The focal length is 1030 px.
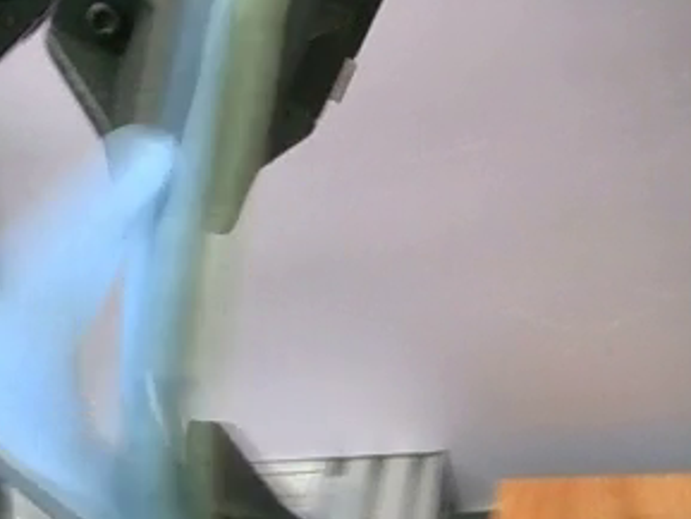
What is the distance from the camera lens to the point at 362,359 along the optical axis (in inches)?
29.17

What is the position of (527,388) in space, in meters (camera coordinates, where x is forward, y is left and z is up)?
(0.732, -0.119, -0.088)

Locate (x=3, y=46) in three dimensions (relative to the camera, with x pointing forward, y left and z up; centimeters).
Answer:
(29.1, 10.0, 6.3)

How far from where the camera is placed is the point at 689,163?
0.640m

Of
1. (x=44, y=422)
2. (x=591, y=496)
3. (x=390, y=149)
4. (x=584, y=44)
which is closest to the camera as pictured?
(x=44, y=422)

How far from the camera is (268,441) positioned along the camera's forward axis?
790 millimetres

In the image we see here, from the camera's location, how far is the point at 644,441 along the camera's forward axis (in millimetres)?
735

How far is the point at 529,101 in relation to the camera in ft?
2.082

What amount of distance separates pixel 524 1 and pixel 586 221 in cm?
14.2

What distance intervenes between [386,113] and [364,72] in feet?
0.095

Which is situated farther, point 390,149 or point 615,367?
point 615,367

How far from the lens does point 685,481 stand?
0.699m

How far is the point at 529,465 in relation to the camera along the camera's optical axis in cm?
76.2

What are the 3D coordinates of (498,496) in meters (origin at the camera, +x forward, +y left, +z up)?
(0.723, -0.100, -0.161)

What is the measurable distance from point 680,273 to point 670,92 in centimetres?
11.7

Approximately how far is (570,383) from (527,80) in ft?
0.704

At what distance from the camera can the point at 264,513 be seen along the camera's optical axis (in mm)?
105

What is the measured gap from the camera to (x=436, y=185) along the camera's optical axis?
2.194ft

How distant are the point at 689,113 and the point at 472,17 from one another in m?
0.132

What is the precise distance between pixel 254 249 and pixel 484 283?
6.00 inches

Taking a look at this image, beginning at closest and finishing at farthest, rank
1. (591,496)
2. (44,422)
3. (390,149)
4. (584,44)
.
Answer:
1. (44,422)
2. (584,44)
3. (390,149)
4. (591,496)

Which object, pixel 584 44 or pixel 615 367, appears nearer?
pixel 584 44

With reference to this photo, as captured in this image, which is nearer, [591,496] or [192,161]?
[192,161]
